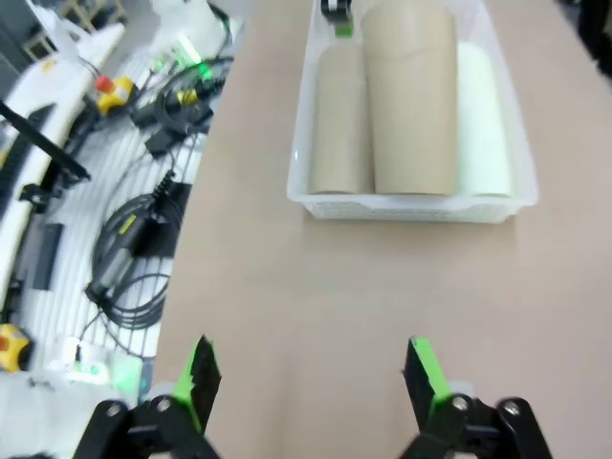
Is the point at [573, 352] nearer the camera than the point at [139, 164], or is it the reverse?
the point at [573, 352]

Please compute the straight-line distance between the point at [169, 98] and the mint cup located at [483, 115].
around 62.3 cm

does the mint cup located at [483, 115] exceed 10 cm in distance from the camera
yes

